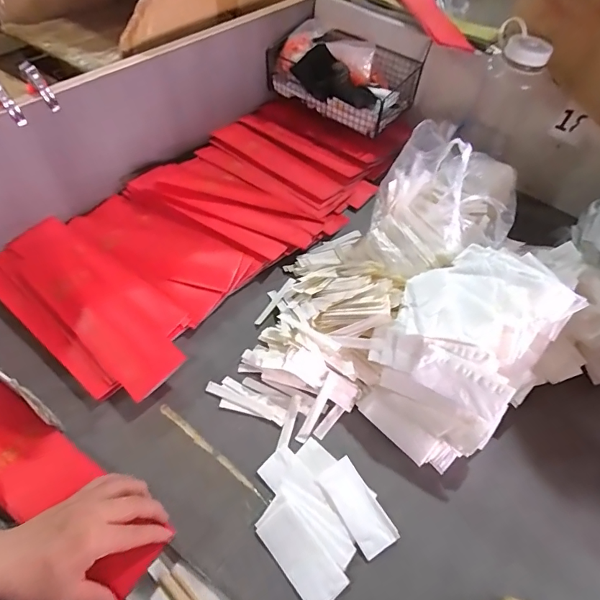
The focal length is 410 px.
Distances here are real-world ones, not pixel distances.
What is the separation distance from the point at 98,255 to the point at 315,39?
1.921ft

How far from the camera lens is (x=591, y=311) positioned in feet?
1.796

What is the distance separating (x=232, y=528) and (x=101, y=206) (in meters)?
0.521

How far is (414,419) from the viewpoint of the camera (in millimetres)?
484

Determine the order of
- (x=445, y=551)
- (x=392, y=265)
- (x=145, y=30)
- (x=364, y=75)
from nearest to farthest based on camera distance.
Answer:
1. (x=445, y=551)
2. (x=392, y=265)
3. (x=145, y=30)
4. (x=364, y=75)

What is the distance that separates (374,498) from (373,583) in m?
0.079

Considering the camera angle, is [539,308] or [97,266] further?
[97,266]

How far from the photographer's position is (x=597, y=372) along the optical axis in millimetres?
552

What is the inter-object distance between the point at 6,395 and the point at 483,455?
1.898 feet

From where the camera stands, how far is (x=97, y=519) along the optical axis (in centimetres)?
35.2

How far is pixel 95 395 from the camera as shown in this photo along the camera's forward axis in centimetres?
48.9

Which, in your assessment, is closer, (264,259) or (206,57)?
(264,259)

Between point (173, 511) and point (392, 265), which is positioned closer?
point (173, 511)

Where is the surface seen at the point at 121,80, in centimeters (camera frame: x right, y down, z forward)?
(-26.5, -32.6, 60.3)

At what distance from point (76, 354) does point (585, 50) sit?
891 millimetres

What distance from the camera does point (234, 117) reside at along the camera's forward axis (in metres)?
0.848

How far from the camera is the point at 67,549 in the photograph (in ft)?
1.093

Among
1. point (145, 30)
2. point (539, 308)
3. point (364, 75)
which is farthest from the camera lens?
point (364, 75)

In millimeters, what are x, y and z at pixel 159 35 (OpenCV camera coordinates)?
(-231, -434, 665)

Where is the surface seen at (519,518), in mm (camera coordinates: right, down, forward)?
(245, 243, 451)

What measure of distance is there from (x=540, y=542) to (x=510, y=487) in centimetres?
5.8

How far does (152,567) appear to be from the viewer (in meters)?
0.387

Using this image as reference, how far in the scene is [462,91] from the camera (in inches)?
29.15
